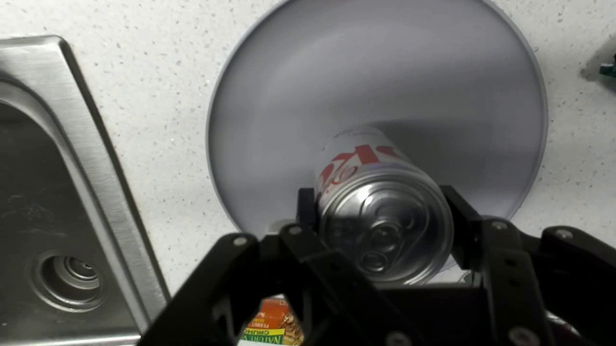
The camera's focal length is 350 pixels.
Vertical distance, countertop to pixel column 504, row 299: 21.5 centimetres.
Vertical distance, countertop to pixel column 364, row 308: 21.8 centimetres.
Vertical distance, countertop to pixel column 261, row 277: 18.3 centimetres.
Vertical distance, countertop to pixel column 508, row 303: 21.7 centimetres.
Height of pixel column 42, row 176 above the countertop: 0.0 centimetres.
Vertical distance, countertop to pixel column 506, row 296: 21.4 centimetres.
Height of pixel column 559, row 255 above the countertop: 18.3 centimetres.
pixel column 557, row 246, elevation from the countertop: 18.2 centimetres.
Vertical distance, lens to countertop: 27.6 centimetres.
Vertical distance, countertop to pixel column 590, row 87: 0.0 centimetres.
